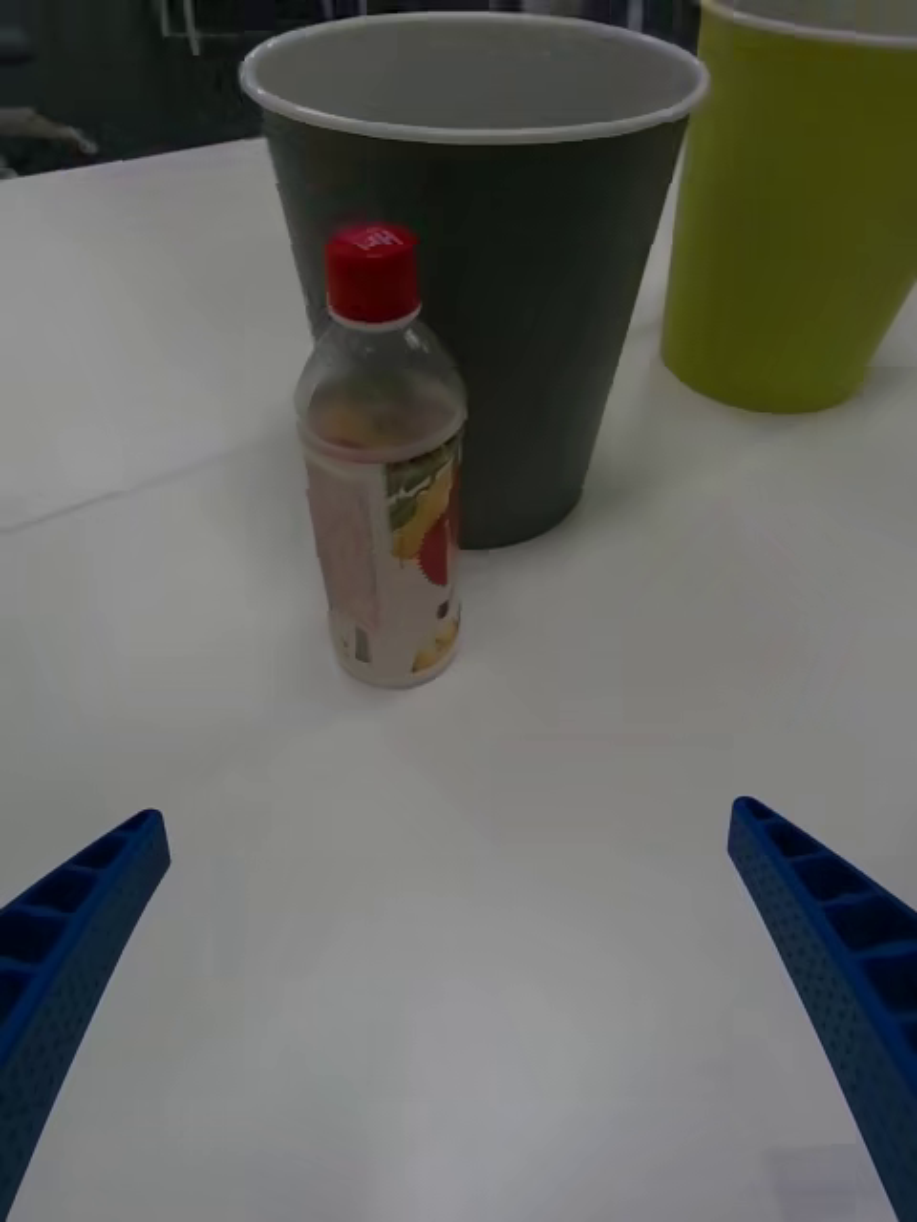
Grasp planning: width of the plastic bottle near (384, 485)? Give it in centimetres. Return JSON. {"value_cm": 6.2}
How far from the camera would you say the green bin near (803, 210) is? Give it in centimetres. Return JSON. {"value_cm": 44.4}
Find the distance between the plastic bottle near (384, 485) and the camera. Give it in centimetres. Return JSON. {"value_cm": 29.2}
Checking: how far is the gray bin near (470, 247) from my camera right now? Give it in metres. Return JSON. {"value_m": 0.302}
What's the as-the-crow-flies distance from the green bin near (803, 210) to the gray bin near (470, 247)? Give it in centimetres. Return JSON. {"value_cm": 26.4}
